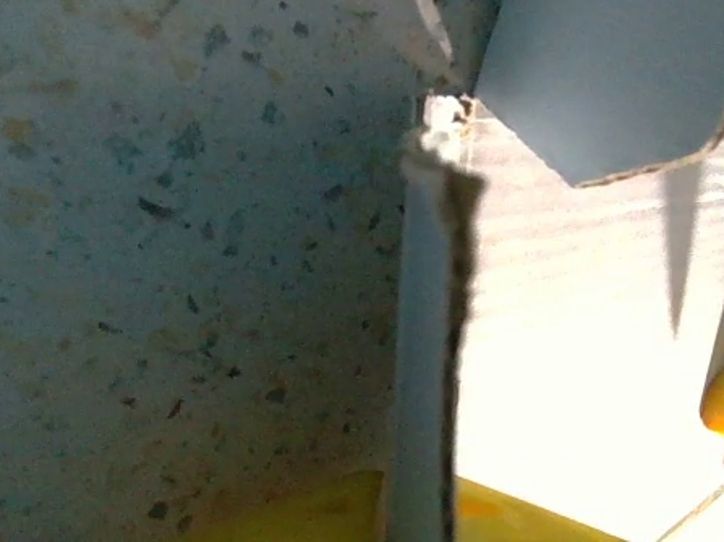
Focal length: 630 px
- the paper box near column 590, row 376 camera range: 0.134 m
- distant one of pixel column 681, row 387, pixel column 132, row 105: pixel column 681, row 387
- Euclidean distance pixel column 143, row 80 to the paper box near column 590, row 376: 0.108 m
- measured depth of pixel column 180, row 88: 0.066 m
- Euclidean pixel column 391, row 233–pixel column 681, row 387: 0.125 m
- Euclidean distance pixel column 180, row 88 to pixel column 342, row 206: 0.026 m
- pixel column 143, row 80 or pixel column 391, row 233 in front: pixel column 143, row 80
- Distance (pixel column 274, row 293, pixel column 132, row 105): 0.028 m
